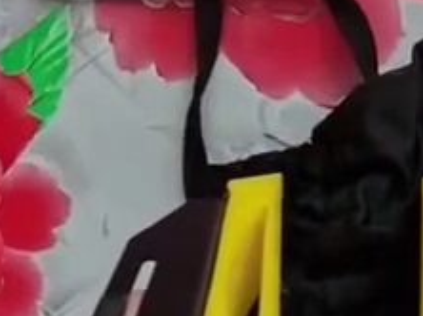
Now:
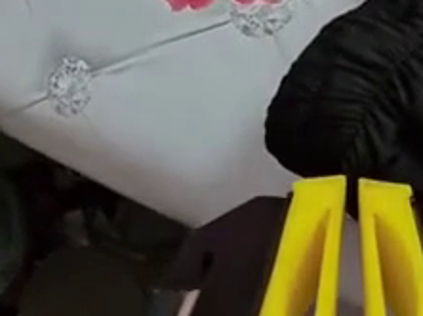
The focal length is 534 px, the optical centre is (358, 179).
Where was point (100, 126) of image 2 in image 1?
out of view
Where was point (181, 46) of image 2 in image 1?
out of view
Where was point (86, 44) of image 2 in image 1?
out of view
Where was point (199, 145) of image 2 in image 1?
out of view
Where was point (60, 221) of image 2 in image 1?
out of view
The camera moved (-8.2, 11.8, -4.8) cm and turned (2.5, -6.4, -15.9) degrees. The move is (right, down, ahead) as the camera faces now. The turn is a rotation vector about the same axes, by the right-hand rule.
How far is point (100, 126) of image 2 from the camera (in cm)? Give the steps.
Match in image 1: out of view, so can't triangulate
Depth ≈ 25.7 cm
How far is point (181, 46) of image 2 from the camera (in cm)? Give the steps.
Match in image 1: out of view, so can't triangulate
Depth ≈ 25.0 cm
